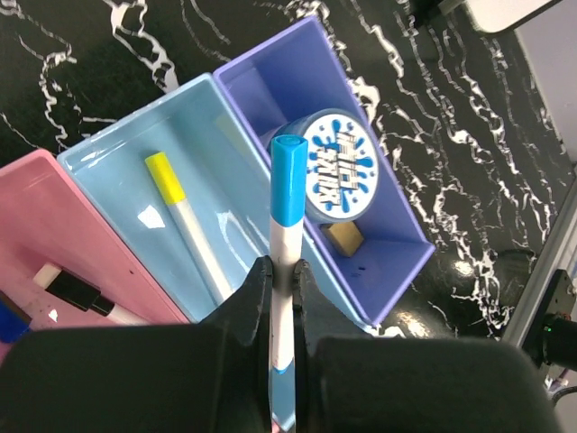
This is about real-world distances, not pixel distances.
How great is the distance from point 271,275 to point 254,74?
168 mm

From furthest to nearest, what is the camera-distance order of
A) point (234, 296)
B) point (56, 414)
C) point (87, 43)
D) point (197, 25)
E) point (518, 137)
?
point (518, 137), point (197, 25), point (87, 43), point (234, 296), point (56, 414)

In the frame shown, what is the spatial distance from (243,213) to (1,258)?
0.130 metres

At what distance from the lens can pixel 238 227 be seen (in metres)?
0.242

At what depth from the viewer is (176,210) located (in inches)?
8.44

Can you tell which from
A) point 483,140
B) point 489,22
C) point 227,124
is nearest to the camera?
point 227,124

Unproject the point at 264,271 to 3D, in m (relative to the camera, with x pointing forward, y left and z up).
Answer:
(0.127, 0.009, -0.018)

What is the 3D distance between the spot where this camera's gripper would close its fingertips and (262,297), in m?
0.047

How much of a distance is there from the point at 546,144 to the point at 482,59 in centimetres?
18.1

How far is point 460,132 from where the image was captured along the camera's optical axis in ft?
1.241

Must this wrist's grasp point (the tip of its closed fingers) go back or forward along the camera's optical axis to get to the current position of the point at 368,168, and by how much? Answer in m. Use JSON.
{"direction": "forward", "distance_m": 0.060}

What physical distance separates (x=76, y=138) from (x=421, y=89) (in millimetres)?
301

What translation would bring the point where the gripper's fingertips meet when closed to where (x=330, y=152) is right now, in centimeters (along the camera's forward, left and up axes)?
(4.5, -2.4, 5.6)

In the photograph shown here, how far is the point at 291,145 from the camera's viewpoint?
113mm

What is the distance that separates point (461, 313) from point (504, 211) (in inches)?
5.60

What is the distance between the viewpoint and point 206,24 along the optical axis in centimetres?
23.0

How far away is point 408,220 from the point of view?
0.781 ft

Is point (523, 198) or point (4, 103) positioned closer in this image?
point (4, 103)

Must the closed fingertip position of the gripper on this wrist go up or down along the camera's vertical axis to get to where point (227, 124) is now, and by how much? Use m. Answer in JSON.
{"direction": "up", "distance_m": 0.066}

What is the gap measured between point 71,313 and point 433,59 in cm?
37.5

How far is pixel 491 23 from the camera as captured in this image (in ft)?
1.117

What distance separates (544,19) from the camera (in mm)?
439

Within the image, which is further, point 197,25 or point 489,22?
point 489,22

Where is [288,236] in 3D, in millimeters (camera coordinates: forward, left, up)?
(130, 1, -6)

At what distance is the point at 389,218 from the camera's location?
0.250m

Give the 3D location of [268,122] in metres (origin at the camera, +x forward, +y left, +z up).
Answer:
(0.252, 0.016, 0.070)
